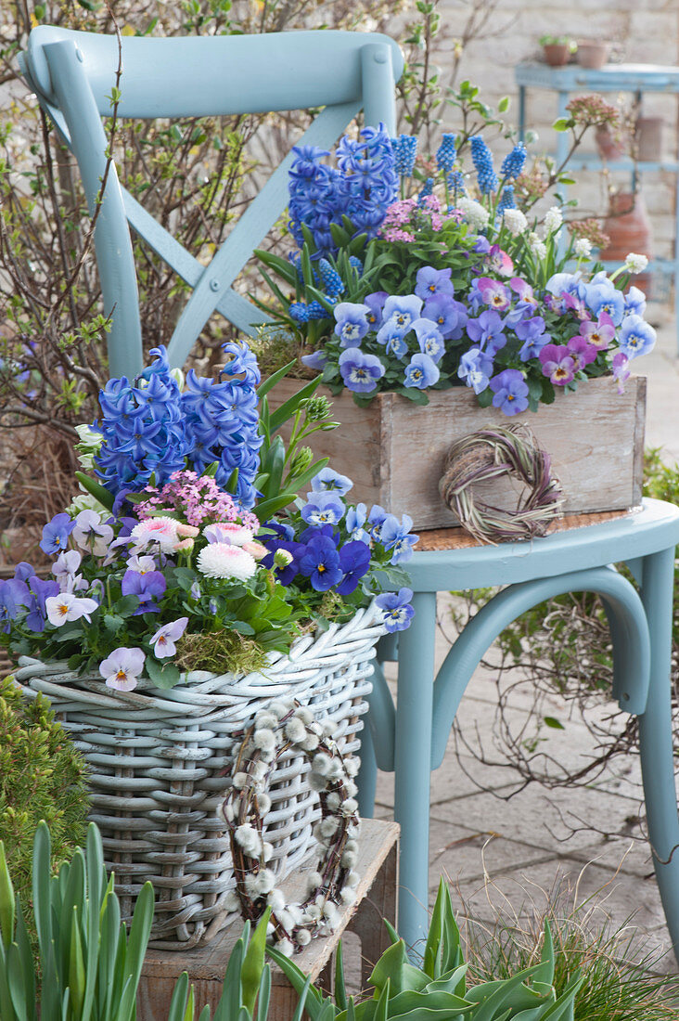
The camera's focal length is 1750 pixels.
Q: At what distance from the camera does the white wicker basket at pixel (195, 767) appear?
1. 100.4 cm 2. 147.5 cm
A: 2.
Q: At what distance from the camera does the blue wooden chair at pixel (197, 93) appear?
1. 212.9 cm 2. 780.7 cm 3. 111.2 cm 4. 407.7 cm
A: 1.
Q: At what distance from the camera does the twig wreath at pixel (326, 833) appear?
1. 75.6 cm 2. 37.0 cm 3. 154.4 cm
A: 3.
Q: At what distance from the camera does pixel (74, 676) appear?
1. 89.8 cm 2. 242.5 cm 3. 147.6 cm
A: 3.
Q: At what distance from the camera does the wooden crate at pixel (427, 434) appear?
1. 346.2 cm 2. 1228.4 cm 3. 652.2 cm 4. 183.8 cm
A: 4.
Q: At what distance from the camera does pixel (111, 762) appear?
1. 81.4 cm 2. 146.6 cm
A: 2.
